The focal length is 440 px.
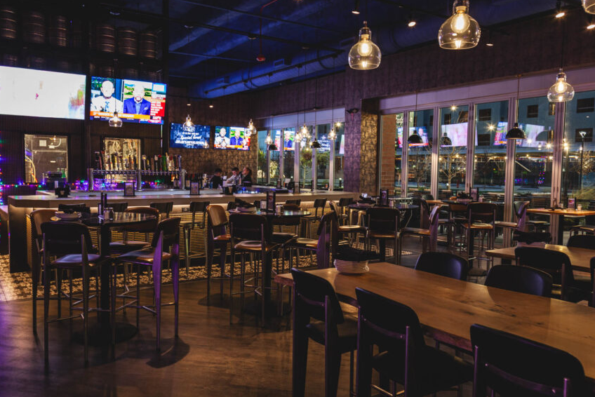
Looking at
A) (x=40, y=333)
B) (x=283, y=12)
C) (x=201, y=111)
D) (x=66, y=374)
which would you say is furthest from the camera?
(x=201, y=111)

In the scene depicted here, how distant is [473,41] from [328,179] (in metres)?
10.3

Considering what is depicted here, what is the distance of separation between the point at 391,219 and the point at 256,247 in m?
2.50

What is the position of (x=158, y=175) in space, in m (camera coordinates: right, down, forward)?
(-2.81, -0.47, 8.77)

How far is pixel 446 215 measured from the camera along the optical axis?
1057 centimetres

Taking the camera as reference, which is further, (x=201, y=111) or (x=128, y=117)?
(x=201, y=111)

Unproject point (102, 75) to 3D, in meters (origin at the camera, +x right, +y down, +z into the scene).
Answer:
(-3.79, -2.38, 8.36)

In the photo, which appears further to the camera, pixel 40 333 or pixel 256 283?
pixel 256 283

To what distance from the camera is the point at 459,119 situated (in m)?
10.2

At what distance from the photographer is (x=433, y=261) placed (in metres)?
3.24

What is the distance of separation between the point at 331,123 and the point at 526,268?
11.1 metres

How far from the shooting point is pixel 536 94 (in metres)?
8.72

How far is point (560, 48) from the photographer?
790 centimetres

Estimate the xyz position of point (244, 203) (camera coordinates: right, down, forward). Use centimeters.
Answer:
(-70, 6, 578)

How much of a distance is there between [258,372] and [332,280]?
114 cm

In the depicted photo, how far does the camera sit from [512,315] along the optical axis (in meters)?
2.18

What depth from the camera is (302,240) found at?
17.1ft

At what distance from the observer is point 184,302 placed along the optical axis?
16.5 ft

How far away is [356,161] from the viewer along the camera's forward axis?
1153 centimetres

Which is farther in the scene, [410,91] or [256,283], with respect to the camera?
[410,91]

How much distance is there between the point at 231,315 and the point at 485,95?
299 inches

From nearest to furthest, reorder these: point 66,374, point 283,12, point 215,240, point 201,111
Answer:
point 66,374, point 215,240, point 283,12, point 201,111

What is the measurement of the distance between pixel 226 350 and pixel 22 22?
23.5 feet
